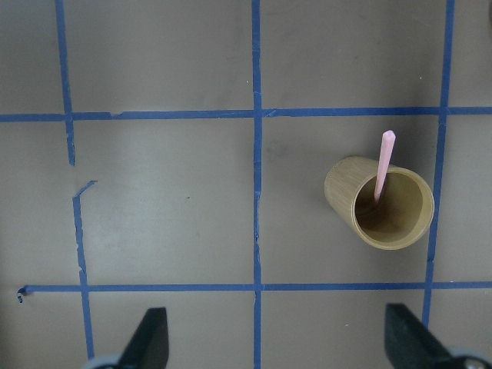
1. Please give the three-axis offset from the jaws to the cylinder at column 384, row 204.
Should be 157mm to the right, 8mm up and 282mm forward.
